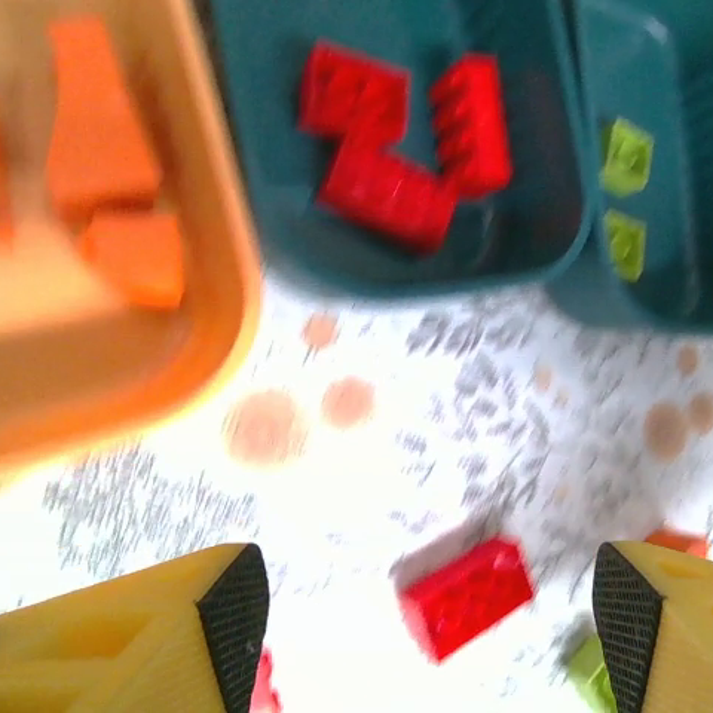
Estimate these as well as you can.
I need to know whether the orange lego @ (135, 248) is less than 10 cm from the hand's fingertips. Answer yes or no. Answer: no
Moving forward 30 cm along where it's aimed, does the hand stay short of the orange tub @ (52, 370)? Answer yes or no. Answer: no
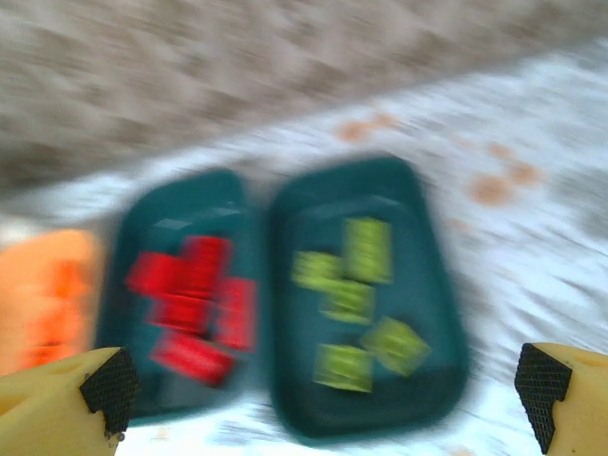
I need to know whether the teal container @ (379, 189) is less than 17 cm from the hand's fingertips. Answer yes or no. Answer: no
